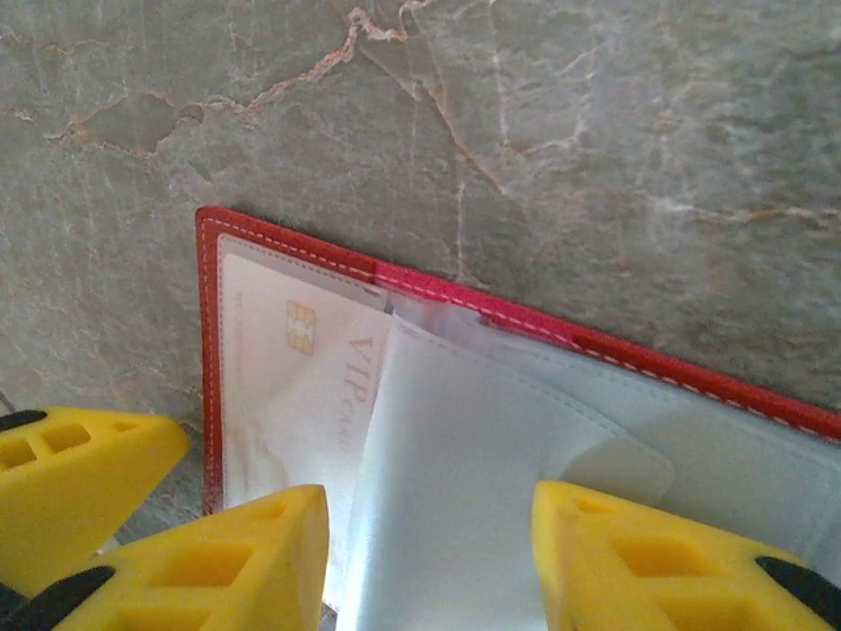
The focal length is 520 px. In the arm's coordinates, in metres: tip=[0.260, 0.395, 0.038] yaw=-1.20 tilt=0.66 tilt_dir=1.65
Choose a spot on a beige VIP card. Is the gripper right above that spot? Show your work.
Beige VIP card: at (305, 329)
Spot straight below the gripper: (456, 480)
Gap right in the picture: about -0.040 m
Gap up in the picture: about 0.024 m
Picture right, in the arm's axes = (cos(yaw), sin(yaw)) = (cos(-1.20), sin(-1.20)) = (0.362, -0.932)
Picture up, in the arm's axes = (-sin(yaw), cos(yaw)) = (0.932, 0.362)
Move = gap right * picture right + gap up * picture up = -0.040 * (0.362, -0.932) + 0.024 * (0.932, 0.362) = (0.008, 0.046) m
Target = tip + move = (0.260, 0.395) + (0.008, 0.046) = (0.268, 0.441) m
Distance to move = sqrt(0.008^2 + 0.046^2) = 0.047 m
Lined up (within 0.02 m)? 0.047 >= 0.02, so no
